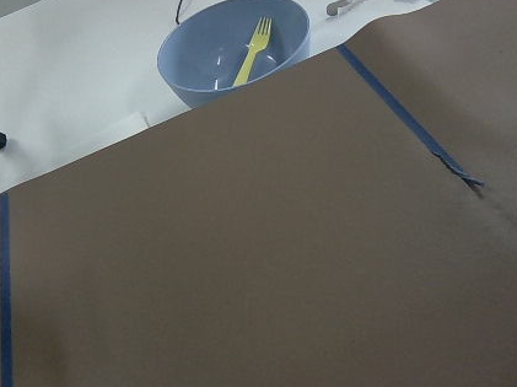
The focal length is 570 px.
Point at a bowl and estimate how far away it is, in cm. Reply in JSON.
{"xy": [202, 55], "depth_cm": 76.0}
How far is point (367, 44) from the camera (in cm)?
60.8
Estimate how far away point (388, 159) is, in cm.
50.0
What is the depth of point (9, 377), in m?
0.452
